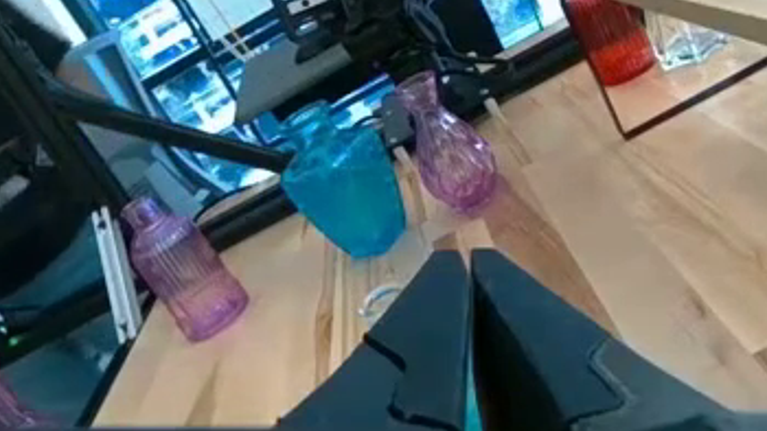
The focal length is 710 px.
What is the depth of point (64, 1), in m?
3.367
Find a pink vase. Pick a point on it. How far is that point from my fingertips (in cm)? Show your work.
Where the fingertips would meet: at (469, 277), depth ≈ 10.9 cm
Pink vase: at (456, 158), depth ≈ 56.7 cm
Ahead = object depth − fingertip depth = 56.7 − 10.9 = 45.8 cm
Right of the fingertips ≈ 3.4 cm
Down from the fingertips ≈ -1.6 cm
Total distance = √(ahead² + right² + down²) = √(45.8² + 3.4² + (-1.6)²) = 46.0 cm
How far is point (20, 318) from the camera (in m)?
0.861
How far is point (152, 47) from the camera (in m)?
3.456
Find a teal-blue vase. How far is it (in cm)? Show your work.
Location: (338, 178)
Edge pixels: (287, 122), (400, 235)
Span in pixels = √((400 − 287)² + (235 − 122)²) = 160 px
Real span ≈ 13.2 cm
Distance from the camera = focal length × real span / span in pixels = 710 × 13.2 / 160 = 58.6 cm
